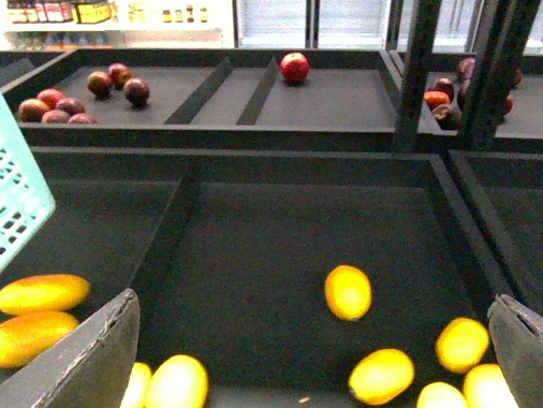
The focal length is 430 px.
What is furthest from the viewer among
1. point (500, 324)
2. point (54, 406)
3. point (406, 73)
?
point (406, 73)

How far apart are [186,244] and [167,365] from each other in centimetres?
30.6

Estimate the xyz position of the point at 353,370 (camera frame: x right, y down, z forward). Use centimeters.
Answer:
(10.8, 22.0, 55.4)

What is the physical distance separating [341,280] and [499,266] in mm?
233

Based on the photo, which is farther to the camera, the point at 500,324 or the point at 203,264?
the point at 203,264

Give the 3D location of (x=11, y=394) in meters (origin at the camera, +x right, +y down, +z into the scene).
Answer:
(-0.041, 0.030, 0.067)

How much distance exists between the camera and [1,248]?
49.6 centimetres

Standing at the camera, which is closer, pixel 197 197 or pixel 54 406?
pixel 54 406

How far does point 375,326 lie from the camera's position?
61.9cm

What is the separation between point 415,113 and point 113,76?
1010 mm

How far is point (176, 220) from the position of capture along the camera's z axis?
0.79 metres

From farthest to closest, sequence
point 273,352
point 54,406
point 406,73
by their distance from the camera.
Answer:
point 406,73
point 273,352
point 54,406

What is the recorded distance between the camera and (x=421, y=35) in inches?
30.07

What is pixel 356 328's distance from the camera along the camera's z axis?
0.62 m

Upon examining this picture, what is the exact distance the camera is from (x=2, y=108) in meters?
0.43

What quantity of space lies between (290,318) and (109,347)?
0.58 meters

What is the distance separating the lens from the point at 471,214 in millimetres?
731

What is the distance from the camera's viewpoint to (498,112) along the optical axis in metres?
0.84

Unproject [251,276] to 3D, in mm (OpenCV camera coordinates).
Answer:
(-33, 122, 717)

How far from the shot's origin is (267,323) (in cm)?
63.2

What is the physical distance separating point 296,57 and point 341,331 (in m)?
1.07

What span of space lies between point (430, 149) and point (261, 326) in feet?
1.76
